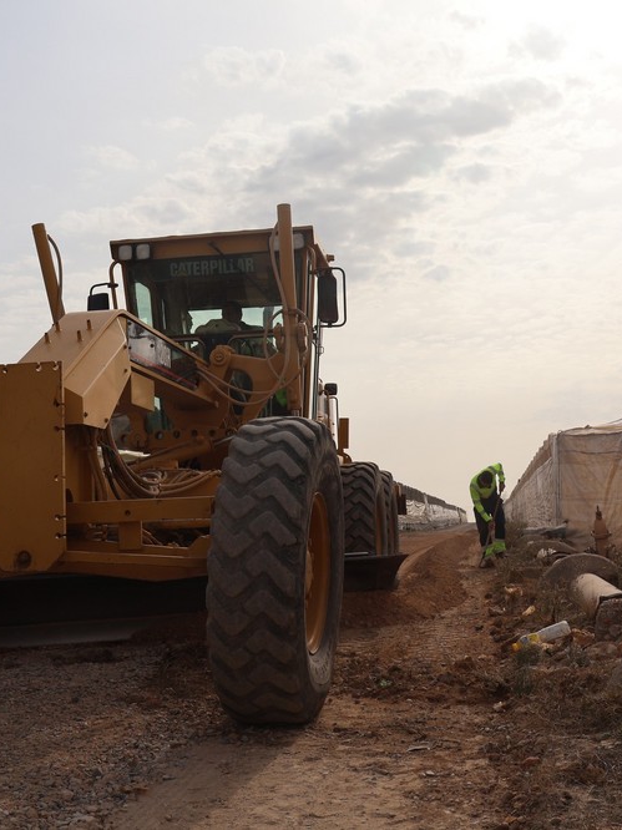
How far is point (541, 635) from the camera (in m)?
6.715
